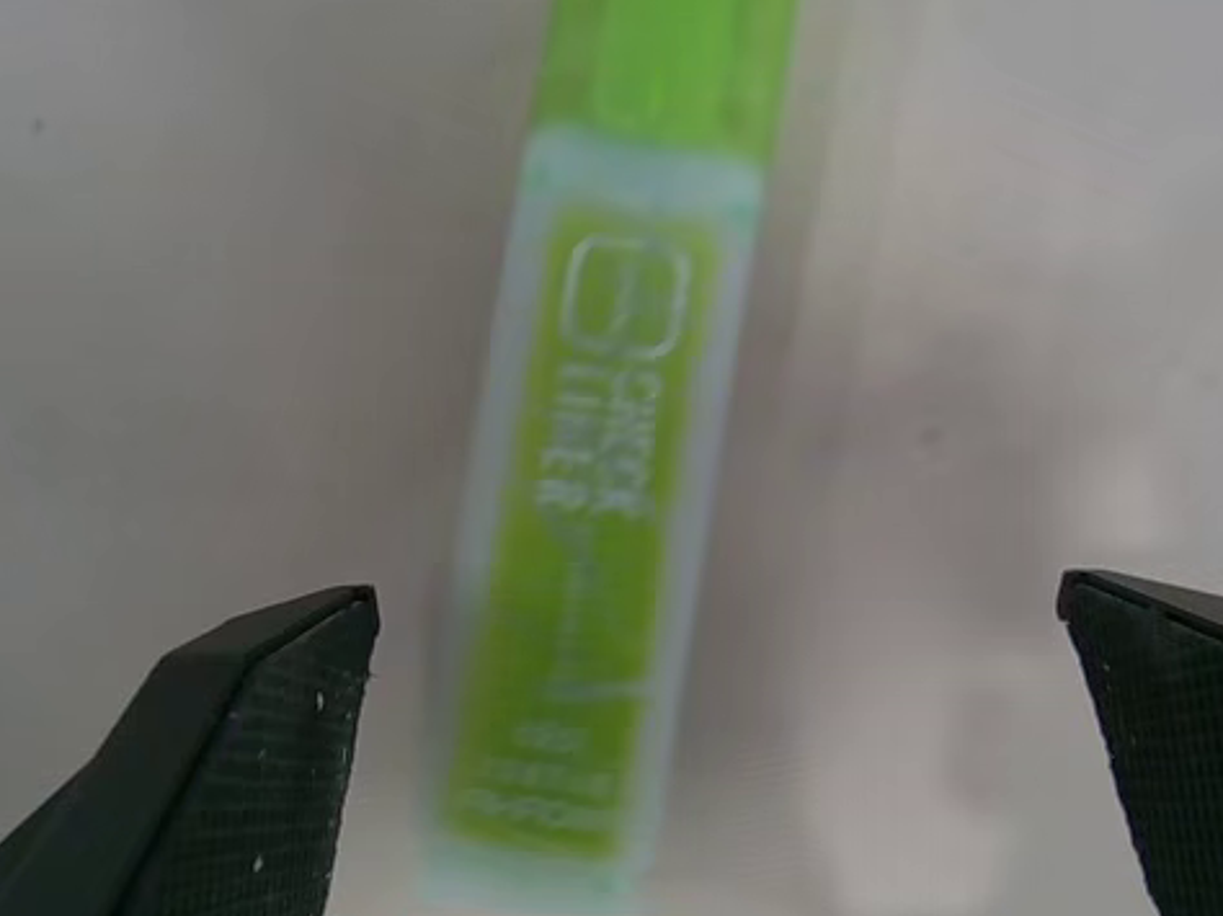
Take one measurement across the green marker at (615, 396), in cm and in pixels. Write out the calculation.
Real size ≈ 2.3 cm
Opposite edges: (488, 375), (722, 415)
Apparent size = √((722 - 488)² + (415 - 375)²) = 237 px
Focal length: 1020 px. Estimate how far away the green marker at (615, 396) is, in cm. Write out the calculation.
Distance = focal length · real size / apparent size = 1020 · 2.3 / 237 = 9.9 cm
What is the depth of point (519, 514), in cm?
9.5
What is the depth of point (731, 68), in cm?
9.7
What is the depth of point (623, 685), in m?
0.096
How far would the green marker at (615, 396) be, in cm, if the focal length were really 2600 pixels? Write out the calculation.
Distance = focal length · real size / apparent size = 2600 · 2.3 / 237 = 25.2 cm
